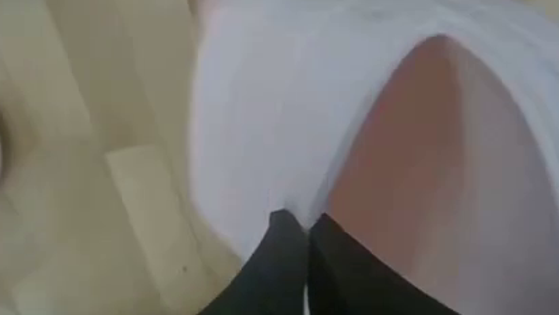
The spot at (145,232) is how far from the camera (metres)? Around 0.337 m.
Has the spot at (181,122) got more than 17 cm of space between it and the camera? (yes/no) yes
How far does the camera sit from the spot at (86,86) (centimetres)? The depth is 29.9 cm.
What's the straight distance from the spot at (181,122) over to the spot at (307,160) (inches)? Around 8.4 in.
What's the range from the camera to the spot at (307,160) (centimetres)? Around 10.2 cm.
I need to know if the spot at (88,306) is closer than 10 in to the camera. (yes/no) no
